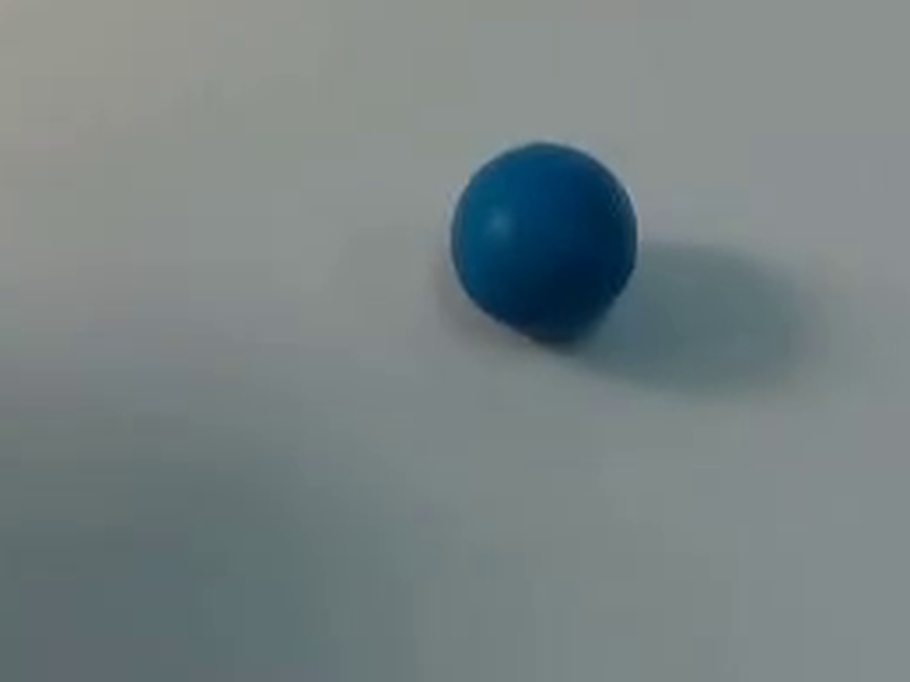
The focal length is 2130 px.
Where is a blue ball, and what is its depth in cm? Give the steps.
Pixel: (547, 218)
Endpoints: (462, 196), (628, 279)
Size in pixels = √((628 - 462)² + (279 - 196)²) = 186 px
Actual size ≈ 4.1 cm
Distance from the camera = focal length · actual size / size in pixels = 2130 · 4.1 / 186 = 47.0 cm
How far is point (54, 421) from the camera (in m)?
0.474
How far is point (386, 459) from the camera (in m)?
0.469
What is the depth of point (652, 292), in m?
0.493
